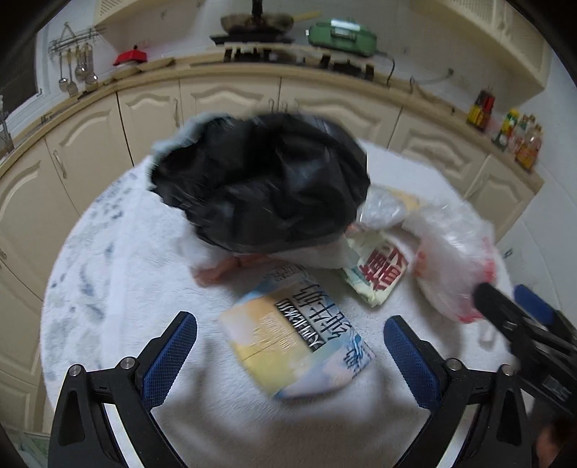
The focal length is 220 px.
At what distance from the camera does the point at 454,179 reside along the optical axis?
2.135 ft

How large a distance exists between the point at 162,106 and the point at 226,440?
97.2 cm

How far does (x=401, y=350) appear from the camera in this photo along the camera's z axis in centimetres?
9.0

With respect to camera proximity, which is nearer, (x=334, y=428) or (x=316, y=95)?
(x=334, y=428)

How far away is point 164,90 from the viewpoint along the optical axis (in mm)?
580

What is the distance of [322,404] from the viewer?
5.03 inches

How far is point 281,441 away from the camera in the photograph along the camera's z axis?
0.109 metres

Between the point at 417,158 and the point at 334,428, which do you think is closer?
the point at 334,428

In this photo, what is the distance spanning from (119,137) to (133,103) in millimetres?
216

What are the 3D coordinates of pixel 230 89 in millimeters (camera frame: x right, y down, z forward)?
(-194, -529, 579)

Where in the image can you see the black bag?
(260, 184)

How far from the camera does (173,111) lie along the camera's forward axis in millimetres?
650

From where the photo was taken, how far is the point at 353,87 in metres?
0.517

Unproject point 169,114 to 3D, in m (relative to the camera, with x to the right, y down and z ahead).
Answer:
(-0.467, -0.530, 0.661)

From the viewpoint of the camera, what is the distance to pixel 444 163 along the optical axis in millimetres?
621

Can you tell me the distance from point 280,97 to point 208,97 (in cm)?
25.5

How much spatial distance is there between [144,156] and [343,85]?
0.891 meters

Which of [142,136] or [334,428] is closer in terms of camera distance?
[334,428]
